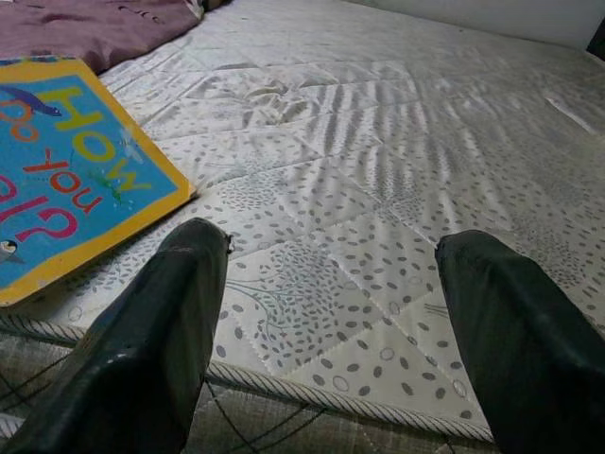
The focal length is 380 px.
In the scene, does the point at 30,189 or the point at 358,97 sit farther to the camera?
the point at 358,97

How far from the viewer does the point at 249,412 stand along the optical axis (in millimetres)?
227

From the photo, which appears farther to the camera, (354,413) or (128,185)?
(128,185)

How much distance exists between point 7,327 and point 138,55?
0.49 metres

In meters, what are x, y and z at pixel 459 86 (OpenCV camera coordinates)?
(0.306, -0.269, 0.757)

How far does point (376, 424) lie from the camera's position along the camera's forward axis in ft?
0.75

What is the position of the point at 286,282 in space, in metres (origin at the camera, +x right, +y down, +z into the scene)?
(-0.014, 0.046, 0.294)

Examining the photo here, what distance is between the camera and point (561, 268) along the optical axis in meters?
0.37

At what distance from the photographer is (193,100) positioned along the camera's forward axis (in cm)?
51.0

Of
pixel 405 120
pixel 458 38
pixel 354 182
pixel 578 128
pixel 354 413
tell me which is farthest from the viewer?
pixel 458 38

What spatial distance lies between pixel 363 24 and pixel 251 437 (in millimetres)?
1054

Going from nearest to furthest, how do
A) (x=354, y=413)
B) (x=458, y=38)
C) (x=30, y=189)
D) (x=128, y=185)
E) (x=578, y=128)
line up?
(x=354, y=413) → (x=30, y=189) → (x=128, y=185) → (x=578, y=128) → (x=458, y=38)

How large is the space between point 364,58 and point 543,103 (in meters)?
0.37

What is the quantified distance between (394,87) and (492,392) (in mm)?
676

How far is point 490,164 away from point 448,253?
477mm

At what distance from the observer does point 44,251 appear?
24.6 centimetres

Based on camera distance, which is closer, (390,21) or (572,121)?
(572,121)

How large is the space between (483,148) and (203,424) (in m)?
0.50

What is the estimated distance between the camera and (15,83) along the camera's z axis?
11.47 inches

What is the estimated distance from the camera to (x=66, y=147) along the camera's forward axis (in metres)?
0.30

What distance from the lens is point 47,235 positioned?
25.3 cm

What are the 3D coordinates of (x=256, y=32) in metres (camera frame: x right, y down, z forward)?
(-0.103, -0.400, 0.804)

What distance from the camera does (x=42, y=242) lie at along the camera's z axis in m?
0.25
